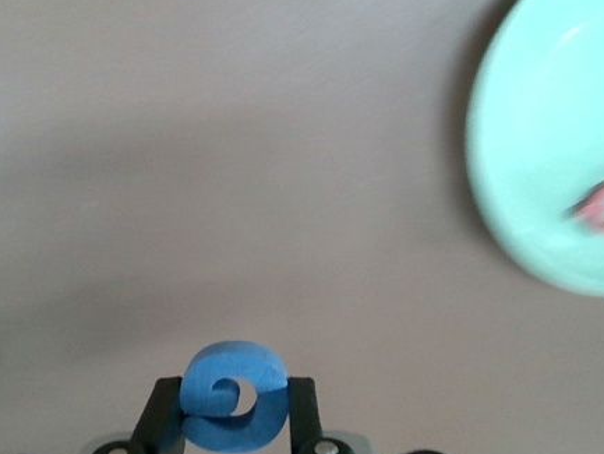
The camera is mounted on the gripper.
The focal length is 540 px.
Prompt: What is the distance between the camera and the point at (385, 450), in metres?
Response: about 0.361 metres

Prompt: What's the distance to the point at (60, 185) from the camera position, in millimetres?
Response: about 287 millimetres

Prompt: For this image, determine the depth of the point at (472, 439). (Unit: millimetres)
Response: about 367 millimetres

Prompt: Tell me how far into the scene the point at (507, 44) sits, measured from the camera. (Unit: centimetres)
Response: about 28.0 centimetres

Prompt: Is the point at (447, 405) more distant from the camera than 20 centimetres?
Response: yes

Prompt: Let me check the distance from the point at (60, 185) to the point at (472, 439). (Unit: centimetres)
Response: about 30.4 centimetres

